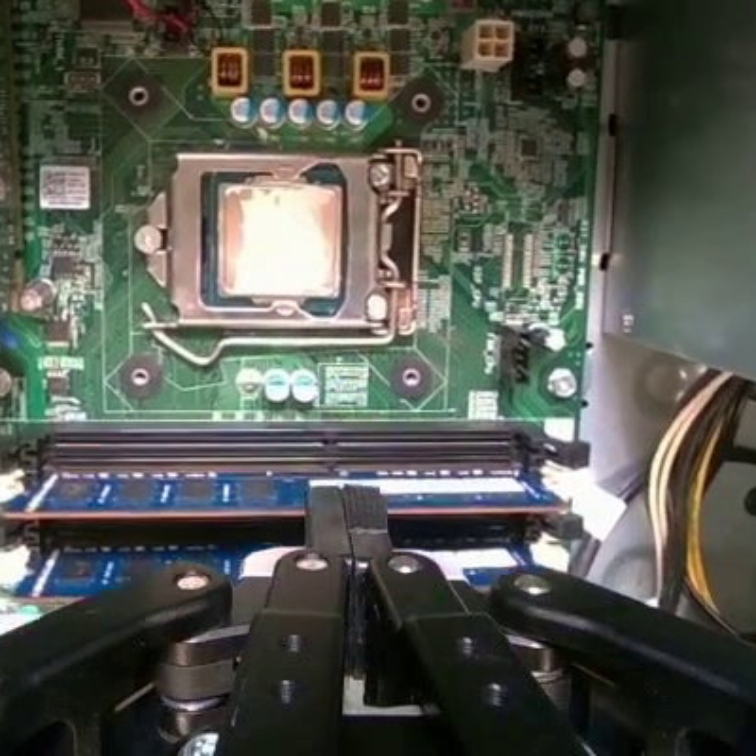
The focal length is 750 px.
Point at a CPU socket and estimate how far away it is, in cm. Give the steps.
Location: (288, 244)
Endpoints: (141, 253), (416, 247)
Span in pixels = √((416 − 141)² + (253 − 247)²) = 275 px
Real span ≈ 7.4 cm
Depth = focal length × real span / span in pixels = 750 × 7.4 / 275 = 20.2 cm
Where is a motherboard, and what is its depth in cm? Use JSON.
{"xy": [74, 150], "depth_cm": 19.8}
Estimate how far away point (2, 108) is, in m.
0.18
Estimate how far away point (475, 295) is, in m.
0.21
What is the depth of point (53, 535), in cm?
19.6
